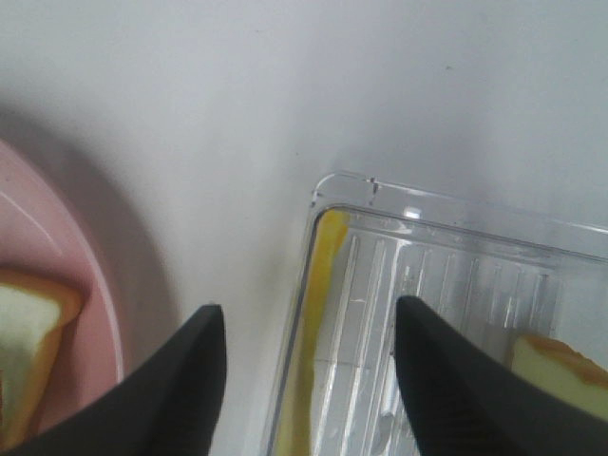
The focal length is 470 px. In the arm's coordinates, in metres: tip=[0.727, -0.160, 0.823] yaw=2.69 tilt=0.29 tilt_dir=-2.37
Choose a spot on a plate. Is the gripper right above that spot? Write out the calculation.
Plate: pixel (45, 241)
Where the gripper would land: (279, 263)
Offset right in the image: about -0.090 m
Offset up in the image: about 0.012 m
Image right, in the arm's axes = (cos(yaw), sin(yaw)) = (cos(2.69), sin(2.69)) = (-0.900, 0.436)
Image up, in the arm's axes = (-sin(yaw), cos(yaw)) = (-0.436, -0.900)
Move = offset right * image right + offset up * image up = -0.090 * (-0.900, 0.436) + 0.012 * (-0.436, -0.900) = (0.076, -0.050) m
Target = tip + move = (0.727, -0.160) + (0.076, -0.050) = (0.803, -0.210) m
Distance to move = sqrt(0.076^2 + (-0.050)^2) = 0.091 m
Lined up (within 0.02 m)? 0.091 >= 0.02, so no
